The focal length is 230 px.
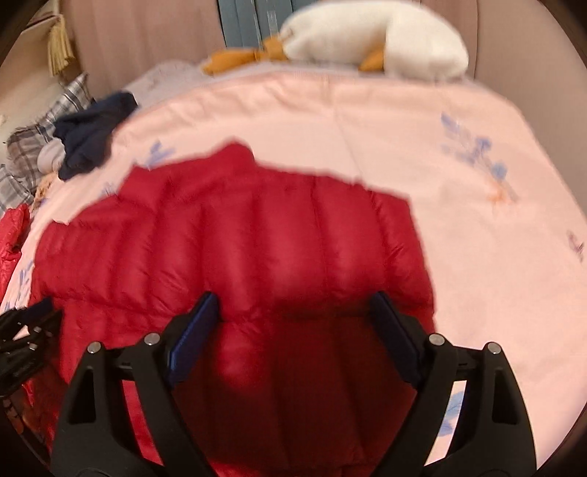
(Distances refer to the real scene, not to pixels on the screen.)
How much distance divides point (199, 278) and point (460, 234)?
219 millimetres

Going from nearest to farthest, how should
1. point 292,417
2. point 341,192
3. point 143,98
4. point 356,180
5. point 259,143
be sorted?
point 292,417
point 341,192
point 356,180
point 259,143
point 143,98

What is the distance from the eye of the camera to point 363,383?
0.08 meters

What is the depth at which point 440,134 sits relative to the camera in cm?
28.9

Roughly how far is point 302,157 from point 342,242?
0.18 meters

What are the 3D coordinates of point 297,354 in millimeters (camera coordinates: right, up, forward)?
(2, -56, 93)

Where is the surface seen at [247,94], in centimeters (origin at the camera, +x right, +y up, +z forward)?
(-8.7, 25.8, 35.6)

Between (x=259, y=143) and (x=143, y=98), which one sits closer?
(x=259, y=143)

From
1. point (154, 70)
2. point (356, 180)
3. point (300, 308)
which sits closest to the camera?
point (300, 308)

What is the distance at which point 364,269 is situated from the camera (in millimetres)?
109

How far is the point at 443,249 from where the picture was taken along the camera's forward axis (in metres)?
0.17

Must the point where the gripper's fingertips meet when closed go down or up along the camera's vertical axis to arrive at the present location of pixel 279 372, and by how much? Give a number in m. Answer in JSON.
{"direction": "down", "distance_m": 0.027}

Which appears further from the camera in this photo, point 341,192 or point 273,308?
point 341,192

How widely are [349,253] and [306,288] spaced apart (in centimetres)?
2.8

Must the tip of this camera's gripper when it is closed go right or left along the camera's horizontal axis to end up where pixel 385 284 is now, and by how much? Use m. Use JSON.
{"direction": "right", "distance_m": 0.046}

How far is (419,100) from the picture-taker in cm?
32.8

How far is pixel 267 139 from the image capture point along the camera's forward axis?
30.9 centimetres

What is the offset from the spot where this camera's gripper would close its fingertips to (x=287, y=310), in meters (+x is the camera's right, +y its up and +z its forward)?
(-0.004, -0.001, -0.024)

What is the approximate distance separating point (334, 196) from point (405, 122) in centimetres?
28.6

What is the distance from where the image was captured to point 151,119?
1.259 feet

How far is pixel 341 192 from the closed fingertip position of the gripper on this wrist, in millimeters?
69

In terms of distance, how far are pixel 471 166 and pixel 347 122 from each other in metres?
0.20

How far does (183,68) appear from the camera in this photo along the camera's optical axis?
0.82 m

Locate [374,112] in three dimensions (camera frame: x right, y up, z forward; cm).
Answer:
(13.7, 20.8, 33.1)

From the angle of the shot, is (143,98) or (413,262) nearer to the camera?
(413,262)

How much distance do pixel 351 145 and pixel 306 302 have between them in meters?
0.24

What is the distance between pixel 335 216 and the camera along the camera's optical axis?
0.13 meters
